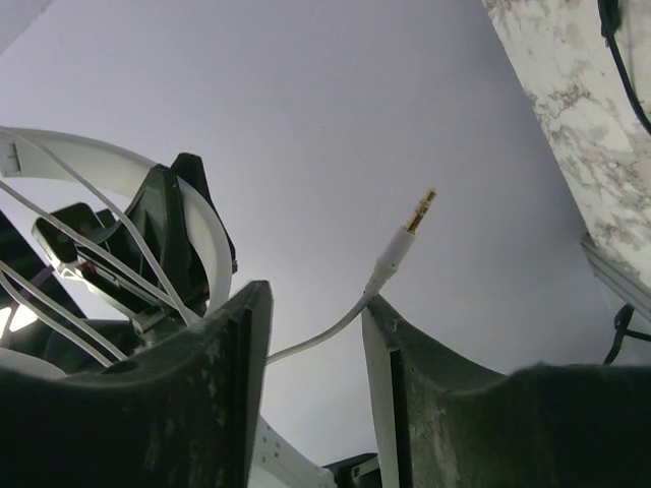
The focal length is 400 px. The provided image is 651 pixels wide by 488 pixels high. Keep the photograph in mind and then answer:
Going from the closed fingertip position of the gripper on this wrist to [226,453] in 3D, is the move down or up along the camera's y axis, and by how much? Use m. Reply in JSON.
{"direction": "down", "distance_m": 0.027}

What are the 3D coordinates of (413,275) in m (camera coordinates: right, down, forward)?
(0.141, 0.047, 0.661)

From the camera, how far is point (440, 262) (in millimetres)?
646

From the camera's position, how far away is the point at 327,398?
0.76 m

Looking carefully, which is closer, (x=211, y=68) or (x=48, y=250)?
(x=48, y=250)

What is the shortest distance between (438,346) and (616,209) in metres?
0.41

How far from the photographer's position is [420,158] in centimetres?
59.8

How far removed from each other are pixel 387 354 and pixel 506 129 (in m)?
0.56

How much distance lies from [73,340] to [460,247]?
1.727 ft

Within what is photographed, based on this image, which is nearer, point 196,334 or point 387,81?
point 196,334

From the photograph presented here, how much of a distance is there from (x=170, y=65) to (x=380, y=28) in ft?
1.09

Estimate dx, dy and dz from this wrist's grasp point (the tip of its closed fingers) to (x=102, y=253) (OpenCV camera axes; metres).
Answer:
(-0.140, -0.015, 0.106)

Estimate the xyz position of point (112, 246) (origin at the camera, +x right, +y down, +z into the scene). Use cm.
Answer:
(-14.2, 0.0, 26.0)

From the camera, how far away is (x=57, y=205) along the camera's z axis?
667mm

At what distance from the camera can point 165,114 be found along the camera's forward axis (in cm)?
65.2

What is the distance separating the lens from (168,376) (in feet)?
0.23

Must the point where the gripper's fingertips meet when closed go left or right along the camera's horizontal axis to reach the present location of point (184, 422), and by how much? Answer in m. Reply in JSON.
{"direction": "left", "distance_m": 0.018}

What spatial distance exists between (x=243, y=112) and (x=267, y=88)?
0.173ft

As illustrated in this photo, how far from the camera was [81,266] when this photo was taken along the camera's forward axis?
0.927 feet

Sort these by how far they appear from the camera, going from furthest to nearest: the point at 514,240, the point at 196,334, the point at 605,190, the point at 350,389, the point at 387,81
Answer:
the point at 350,389
the point at 514,240
the point at 387,81
the point at 605,190
the point at 196,334

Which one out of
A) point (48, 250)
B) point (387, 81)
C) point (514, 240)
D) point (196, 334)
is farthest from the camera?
point (514, 240)

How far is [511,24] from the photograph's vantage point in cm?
42.1

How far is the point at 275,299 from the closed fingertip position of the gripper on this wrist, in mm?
589

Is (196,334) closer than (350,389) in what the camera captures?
Yes

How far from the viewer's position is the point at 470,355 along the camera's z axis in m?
0.69

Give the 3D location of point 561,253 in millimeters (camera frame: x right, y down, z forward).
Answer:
(358, 10, 607)

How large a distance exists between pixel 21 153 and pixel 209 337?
20.8 cm
